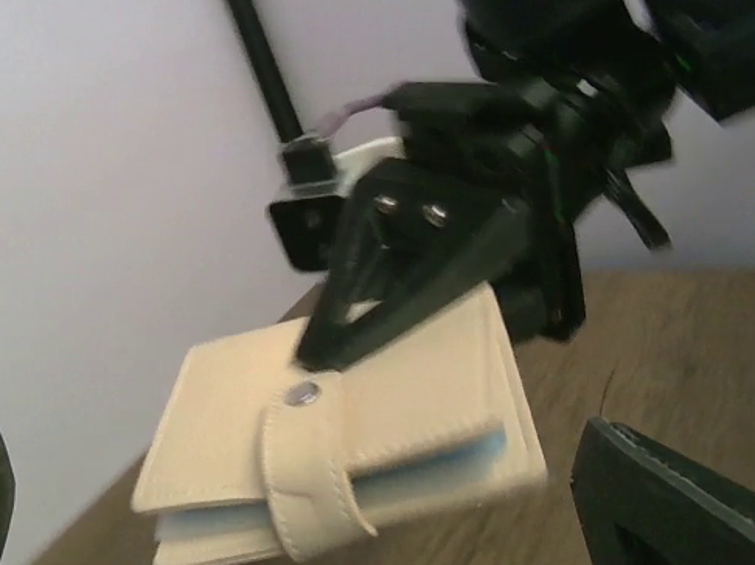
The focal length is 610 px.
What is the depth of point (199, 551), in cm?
15.5
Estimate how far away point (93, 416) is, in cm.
65.5
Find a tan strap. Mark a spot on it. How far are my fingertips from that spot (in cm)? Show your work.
Where the fingertips would meet: at (292, 462), depth ≈ 9.5 cm
Tan strap: at (319, 519), depth ≈ 14.0 cm
Ahead = object depth − fingertip depth = 14.0 − 9.5 = 4.5 cm
Right of the fingertips ≈ 0.6 cm
Down from the fingertips ≈ 2.9 cm
Distance = √(ahead² + right² + down²) = √(4.5² + 0.6² + 2.9²) = 5.4 cm
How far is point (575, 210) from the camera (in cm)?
21.4
